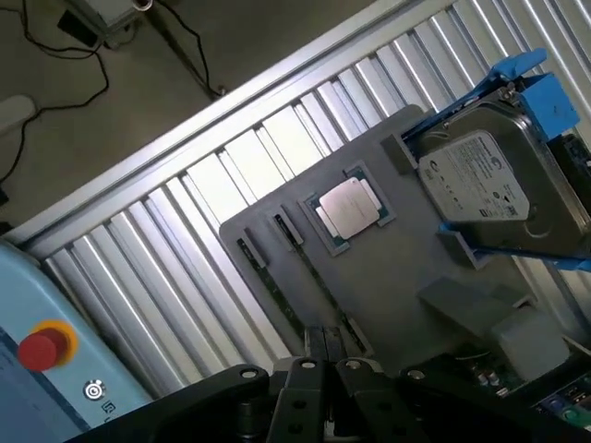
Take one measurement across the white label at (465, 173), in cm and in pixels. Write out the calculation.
True size ≈ 6.1 cm
Edges: (450, 143), (491, 221)
Apparent size = sqrt((491 - 450)^2 + (221 - 143)^2) = 88 px
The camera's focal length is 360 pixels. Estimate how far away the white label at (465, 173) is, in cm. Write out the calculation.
Depth = focal length * true size / apparent size = 360 * 6.1 / 88 = 25.0 cm
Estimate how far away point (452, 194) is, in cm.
27.2
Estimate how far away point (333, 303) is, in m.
0.318
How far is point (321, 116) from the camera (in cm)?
32.3
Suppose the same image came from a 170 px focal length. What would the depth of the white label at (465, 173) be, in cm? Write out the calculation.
Depth = focal length * true size / apparent size = 170 * 6.1 / 88 = 11.8 cm
